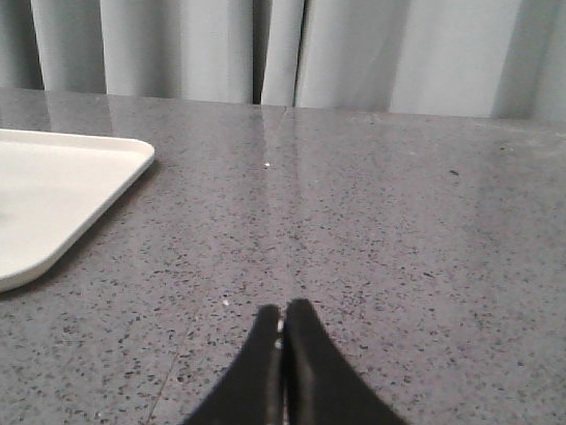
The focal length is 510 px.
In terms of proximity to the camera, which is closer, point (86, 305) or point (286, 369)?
point (286, 369)

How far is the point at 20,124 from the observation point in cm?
51.8

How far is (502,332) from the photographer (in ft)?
0.829

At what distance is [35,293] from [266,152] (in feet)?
0.837

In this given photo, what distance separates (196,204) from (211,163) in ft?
0.276

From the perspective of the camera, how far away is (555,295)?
0.283 metres

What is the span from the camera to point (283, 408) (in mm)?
89

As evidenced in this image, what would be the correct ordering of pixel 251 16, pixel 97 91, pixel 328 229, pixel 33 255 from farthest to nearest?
1. pixel 97 91
2. pixel 251 16
3. pixel 328 229
4. pixel 33 255

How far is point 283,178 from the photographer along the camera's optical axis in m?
0.418

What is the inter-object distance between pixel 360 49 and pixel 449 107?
0.129 metres

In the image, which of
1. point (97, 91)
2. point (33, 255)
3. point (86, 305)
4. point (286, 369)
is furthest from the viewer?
point (97, 91)

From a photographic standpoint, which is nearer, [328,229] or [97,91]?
[328,229]

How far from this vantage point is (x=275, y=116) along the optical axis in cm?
58.1

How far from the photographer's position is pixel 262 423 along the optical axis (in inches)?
2.73

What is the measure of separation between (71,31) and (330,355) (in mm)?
669

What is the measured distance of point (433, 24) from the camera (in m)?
0.592

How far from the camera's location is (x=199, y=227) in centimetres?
33.7

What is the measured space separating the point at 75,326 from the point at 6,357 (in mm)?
30

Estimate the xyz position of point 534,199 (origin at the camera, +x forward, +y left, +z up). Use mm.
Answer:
(397, -194, 10)

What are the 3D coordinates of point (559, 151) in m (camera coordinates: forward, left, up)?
(0.502, -0.269, 0.059)

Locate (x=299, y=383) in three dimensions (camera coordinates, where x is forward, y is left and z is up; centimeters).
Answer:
(8.2, -0.3, -2.7)

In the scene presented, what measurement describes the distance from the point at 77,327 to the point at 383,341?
0.476 ft

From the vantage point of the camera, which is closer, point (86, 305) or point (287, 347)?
point (287, 347)
